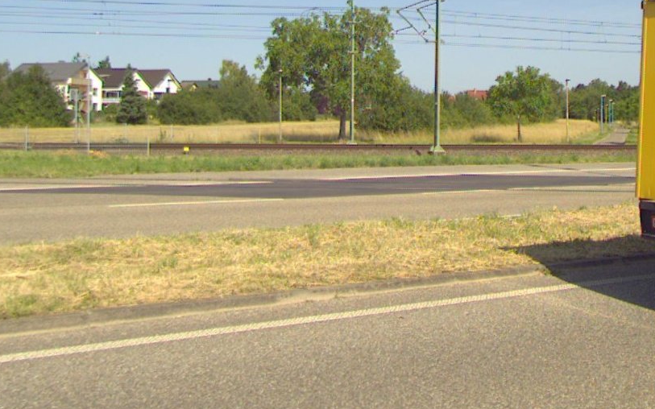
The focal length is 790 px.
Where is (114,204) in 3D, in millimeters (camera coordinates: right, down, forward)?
(-3331, -9, 12650)

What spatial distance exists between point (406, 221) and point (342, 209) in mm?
2480

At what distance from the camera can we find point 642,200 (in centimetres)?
444

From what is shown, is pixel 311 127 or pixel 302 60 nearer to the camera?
pixel 302 60

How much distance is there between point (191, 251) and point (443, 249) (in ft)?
8.37

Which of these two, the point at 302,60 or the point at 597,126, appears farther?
the point at 302,60

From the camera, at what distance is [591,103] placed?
477 centimetres

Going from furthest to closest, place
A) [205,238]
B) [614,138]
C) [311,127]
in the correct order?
[311,127] → [205,238] → [614,138]

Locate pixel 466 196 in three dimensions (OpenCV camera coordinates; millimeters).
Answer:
(2512, -156, 14257)

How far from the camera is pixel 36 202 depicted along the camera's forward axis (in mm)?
12672

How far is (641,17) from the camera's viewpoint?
4.33m

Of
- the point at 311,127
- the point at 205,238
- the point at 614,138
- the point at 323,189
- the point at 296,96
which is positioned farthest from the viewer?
the point at 311,127

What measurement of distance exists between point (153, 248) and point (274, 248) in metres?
1.24

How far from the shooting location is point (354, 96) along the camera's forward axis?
5171 cm

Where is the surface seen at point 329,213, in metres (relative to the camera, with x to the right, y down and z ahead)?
(0.03, 0.12, 11.69)

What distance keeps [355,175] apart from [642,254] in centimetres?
1393

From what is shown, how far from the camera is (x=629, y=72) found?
4503 mm

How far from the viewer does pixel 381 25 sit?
5133 cm

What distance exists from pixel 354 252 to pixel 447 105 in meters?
71.5

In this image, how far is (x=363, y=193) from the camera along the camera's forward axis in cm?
1457

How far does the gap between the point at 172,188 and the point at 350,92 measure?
36.7 meters

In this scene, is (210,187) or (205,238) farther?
(210,187)

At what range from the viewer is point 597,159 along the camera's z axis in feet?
15.5
